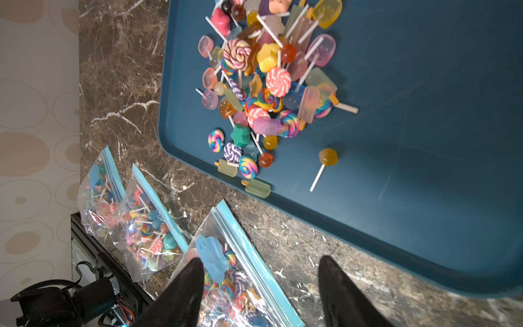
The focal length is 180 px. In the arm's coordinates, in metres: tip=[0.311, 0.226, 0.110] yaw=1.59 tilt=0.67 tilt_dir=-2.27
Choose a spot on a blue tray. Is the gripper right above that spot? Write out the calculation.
Blue tray: at (418, 195)
Where the gripper would land: (309, 217)
Error right in the image ≈ 0.078 m
Error up in the image ≈ 0.027 m
Image right, in the arm's axes = (cos(yaw), sin(yaw)) = (cos(1.59), sin(1.59)) = (-0.019, 1.000)
Image up, in the arm's axes = (-sin(yaw), cos(yaw)) = (-1.000, -0.019)
Move = error right × image right + error up × image up = 0.078 × (-0.019, 1.000) + 0.027 × (-1.000, -0.019) = (-0.028, 0.077) m
Target = tip + move = (0.311, 0.226) + (-0.028, 0.077) = (0.283, 0.303) m
Length of the move = √((-0.028)² + 0.077²) = 0.082 m
Lined up (within 0.02 m)? 0.082 ≥ 0.02, so no
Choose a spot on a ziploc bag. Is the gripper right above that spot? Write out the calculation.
Ziploc bag: at (244, 299)
Where the gripper would land: (309, 217)
Error right in the image ≈ -0.081 m
Error up in the image ≈ -0.111 m
Image right, in the arm's axes = (cos(yaw), sin(yaw)) = (cos(1.59), sin(1.59)) = (-0.019, 1.000)
Image up, in the arm's axes = (-sin(yaw), cos(yaw)) = (-1.000, -0.019)
Move = error right × image right + error up × image up = -0.081 × (-0.019, 1.000) + (-0.111) × (-1.000, -0.019) = (0.113, -0.079) m
Target = tip + move = (0.311, 0.226) + (0.113, -0.079) = (0.424, 0.147) m
Length of the move = √(0.113² + (-0.079)²) = 0.138 m
Lined up (within 0.02 m)? 0.138 ≥ 0.02, so no
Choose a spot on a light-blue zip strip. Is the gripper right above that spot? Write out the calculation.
Light-blue zip strip: at (149, 191)
Where the gripper would land: (309, 217)
Error right in the image ≈ -0.252 m
Error up in the image ≈ -0.003 m
Image right, in the arm's axes = (cos(yaw), sin(yaw)) = (cos(1.59), sin(1.59)) = (-0.019, 1.000)
Image up, in the arm's axes = (-sin(yaw), cos(yaw)) = (-1.000, -0.019)
Move = error right × image right + error up × image up = -0.252 × (-0.019, 1.000) + (-0.003) × (-1.000, -0.019) = (0.008, -0.252) m
Target = tip + move = (0.311, 0.226) + (0.008, -0.252) = (0.319, -0.026) m
Length of the move = √(0.008² + (-0.252)²) = 0.252 m
Lined up (within 0.02 m)? 0.252 ≥ 0.02, so no
